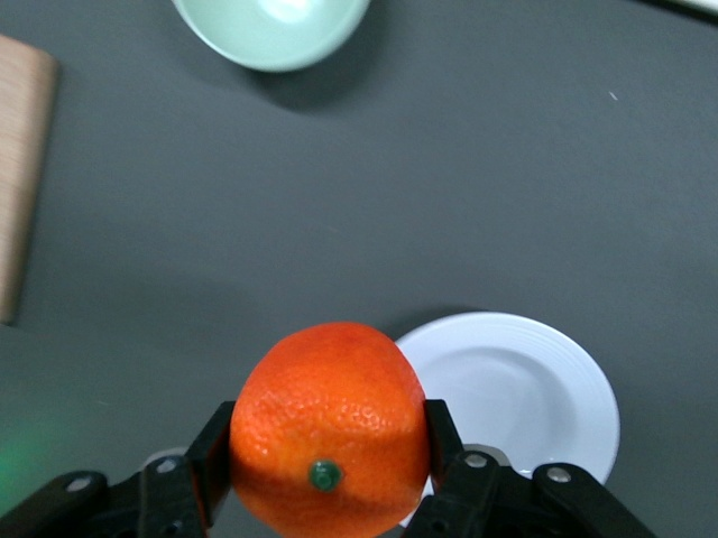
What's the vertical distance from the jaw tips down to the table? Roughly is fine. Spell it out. twenty-two centimetres
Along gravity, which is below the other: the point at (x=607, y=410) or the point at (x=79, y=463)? the point at (x=79, y=463)
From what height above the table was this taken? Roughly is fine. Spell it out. thirty-six centimetres
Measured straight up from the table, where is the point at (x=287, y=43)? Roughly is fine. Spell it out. two centimetres
